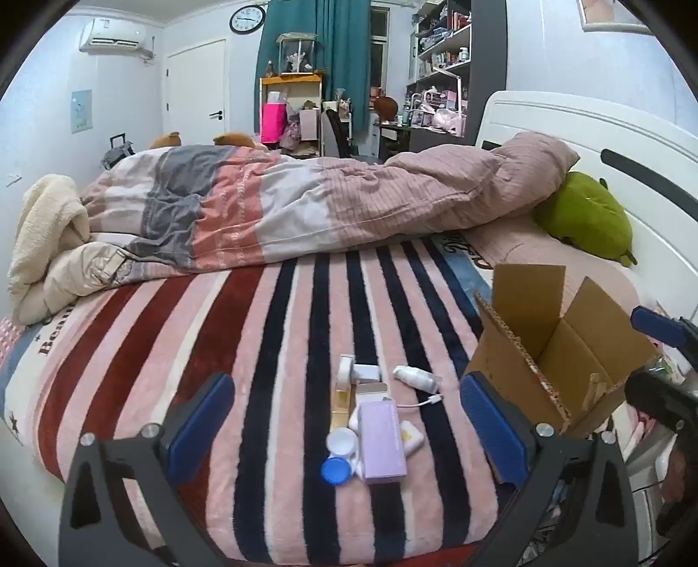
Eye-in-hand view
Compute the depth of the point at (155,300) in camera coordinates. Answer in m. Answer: 0.429
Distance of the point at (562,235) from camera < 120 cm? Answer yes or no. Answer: Yes.
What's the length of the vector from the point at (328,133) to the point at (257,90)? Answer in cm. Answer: 128.0
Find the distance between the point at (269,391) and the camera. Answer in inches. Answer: 12.3
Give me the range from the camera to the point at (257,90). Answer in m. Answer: 2.096
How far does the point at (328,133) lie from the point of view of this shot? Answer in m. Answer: 1.760
